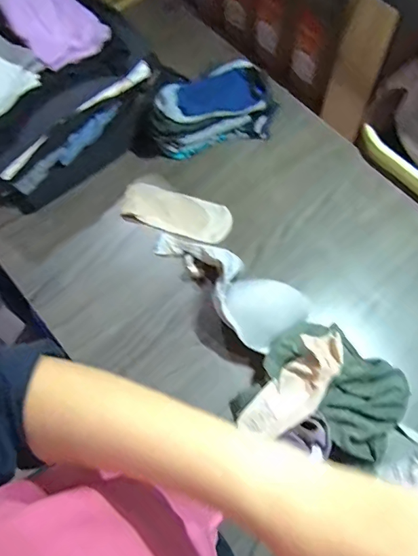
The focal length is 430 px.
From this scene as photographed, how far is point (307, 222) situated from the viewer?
28.56 inches

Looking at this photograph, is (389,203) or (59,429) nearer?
(59,429)

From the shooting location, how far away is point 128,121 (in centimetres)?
79.4

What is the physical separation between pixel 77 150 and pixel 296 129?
0.39 meters

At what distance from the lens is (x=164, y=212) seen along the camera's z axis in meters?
0.74

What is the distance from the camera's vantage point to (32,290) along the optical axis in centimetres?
69.1

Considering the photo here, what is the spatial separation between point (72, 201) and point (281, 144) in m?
0.38

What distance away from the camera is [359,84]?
0.83m

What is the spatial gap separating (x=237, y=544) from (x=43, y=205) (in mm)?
616

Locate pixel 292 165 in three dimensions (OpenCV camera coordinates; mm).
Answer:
(149, -201, 773)

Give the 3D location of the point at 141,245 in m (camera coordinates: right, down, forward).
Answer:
(-0.108, -0.053, 0.712)

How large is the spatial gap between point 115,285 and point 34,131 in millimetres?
250

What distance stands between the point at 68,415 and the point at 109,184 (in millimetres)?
554

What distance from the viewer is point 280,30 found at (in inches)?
41.75

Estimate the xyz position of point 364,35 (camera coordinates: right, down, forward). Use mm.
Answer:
(277, -431, 775)

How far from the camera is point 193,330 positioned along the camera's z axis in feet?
2.14

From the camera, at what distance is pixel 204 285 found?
0.68 metres

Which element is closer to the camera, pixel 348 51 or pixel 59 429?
pixel 59 429

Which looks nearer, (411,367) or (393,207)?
(411,367)

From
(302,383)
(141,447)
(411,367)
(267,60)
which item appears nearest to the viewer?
(141,447)

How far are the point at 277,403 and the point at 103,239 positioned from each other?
0.39 m

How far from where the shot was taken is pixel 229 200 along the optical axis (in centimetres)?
76.7

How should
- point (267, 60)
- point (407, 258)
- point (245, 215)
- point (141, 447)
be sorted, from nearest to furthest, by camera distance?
point (141, 447), point (407, 258), point (245, 215), point (267, 60)
